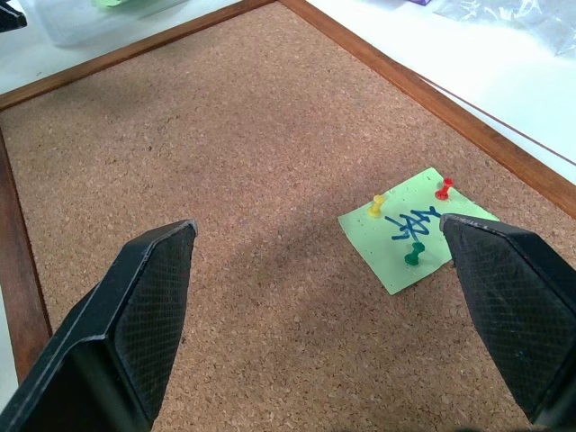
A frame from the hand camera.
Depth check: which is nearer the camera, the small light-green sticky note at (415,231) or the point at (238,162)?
the small light-green sticky note at (415,231)
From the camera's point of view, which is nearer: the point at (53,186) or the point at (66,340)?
the point at (66,340)
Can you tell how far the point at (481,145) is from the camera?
~21.7 centimetres
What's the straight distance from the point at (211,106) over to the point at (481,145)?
~18.3 centimetres
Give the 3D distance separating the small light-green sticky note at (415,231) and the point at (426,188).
~3.0 centimetres
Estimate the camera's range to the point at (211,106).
~25.9 centimetres
